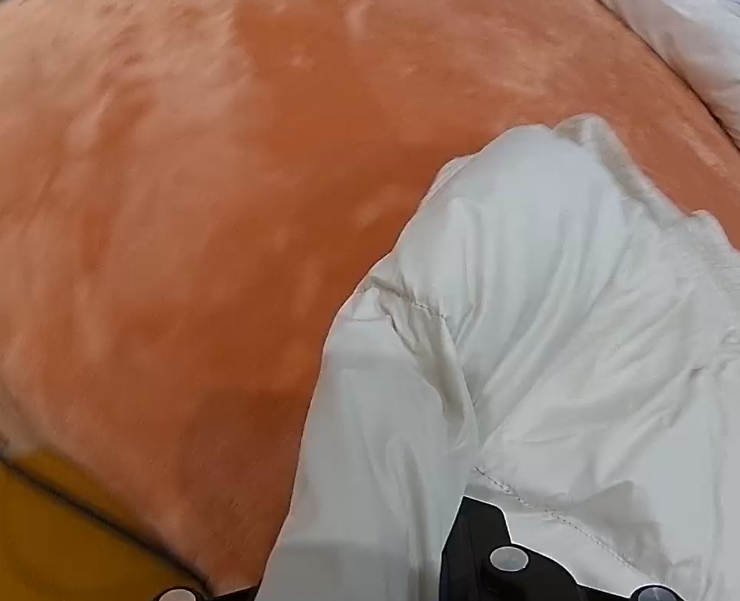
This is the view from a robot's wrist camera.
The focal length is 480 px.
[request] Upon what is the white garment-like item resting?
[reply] The orange, plush cover
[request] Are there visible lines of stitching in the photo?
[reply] Yes, there are.
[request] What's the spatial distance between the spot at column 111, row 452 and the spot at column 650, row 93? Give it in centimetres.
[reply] 77.2
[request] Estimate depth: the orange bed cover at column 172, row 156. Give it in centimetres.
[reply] 20.8
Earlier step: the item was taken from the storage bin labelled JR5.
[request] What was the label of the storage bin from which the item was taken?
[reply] The storage bin was labelled JR5.
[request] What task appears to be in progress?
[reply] A white fabric item, apparently a garment, is being handled or arranged, possibly for folding.
